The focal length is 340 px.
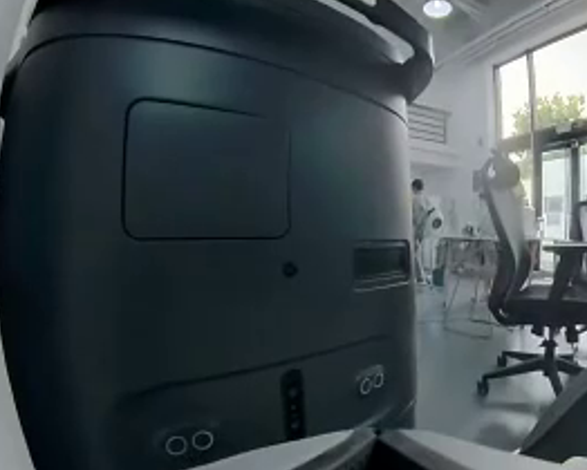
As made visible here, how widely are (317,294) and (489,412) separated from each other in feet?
4.428

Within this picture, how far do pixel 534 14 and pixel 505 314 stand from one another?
210.56 inches

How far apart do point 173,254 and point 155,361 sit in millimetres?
96

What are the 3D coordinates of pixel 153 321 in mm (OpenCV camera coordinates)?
(-124, 73, 289)

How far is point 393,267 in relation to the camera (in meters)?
0.445

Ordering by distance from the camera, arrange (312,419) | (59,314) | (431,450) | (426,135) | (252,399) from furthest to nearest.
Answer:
(426,135)
(312,419)
(252,399)
(59,314)
(431,450)

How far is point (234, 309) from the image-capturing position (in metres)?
0.321

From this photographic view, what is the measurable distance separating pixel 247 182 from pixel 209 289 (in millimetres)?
107

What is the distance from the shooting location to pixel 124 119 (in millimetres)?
282

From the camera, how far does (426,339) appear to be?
2.366 m

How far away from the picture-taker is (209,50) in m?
0.315

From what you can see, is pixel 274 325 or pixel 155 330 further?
pixel 274 325

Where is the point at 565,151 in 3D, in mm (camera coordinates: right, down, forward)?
(4093, -1424, 4122)

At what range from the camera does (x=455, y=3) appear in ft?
15.216

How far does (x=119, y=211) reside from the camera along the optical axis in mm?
281

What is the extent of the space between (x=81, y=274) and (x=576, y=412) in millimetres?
385

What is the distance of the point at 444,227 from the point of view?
4.543 meters

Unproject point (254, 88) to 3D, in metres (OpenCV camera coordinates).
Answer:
(-0.042, -0.147, 0.336)

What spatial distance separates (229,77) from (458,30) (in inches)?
258.93

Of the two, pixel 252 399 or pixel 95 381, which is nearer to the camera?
pixel 95 381

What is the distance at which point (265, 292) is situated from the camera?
33.7 centimetres

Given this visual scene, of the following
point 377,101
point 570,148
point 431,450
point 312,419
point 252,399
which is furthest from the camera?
point 570,148

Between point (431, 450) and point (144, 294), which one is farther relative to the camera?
point (144, 294)
